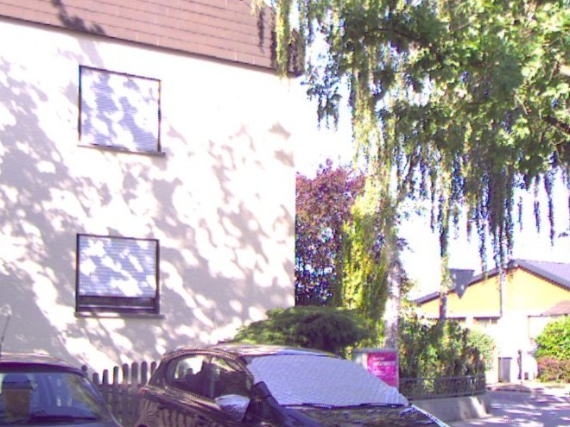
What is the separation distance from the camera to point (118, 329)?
14365 millimetres

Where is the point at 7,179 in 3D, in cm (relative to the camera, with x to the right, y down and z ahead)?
(-450, -53, 1354)

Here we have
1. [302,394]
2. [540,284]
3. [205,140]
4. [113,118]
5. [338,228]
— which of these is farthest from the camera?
[540,284]

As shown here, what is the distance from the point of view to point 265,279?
16.3 metres

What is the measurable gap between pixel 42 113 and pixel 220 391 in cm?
835

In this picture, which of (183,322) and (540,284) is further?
(540,284)

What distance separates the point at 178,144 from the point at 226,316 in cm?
315

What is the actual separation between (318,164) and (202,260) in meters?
8.71

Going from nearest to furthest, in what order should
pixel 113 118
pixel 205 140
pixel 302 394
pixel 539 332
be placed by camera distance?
1. pixel 302 394
2. pixel 113 118
3. pixel 205 140
4. pixel 539 332

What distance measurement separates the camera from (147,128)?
15160 mm

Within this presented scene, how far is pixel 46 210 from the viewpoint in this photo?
13.8 meters

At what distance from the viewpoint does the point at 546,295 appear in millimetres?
36581

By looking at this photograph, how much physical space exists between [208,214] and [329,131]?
8.49 feet

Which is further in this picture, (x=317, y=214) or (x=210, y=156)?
(x=317, y=214)

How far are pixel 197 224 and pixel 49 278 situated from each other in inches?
118

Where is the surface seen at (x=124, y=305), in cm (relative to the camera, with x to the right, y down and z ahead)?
(-280, 154, 1449)

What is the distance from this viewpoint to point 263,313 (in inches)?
573

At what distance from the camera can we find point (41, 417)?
515 centimetres

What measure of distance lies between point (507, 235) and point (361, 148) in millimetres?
3889

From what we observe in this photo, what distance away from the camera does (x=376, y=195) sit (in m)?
15.3

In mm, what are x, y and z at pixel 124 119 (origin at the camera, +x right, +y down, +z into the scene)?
(-2831, -1576, 14964)

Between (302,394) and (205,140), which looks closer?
(302,394)

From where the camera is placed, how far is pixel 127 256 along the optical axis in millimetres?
14671
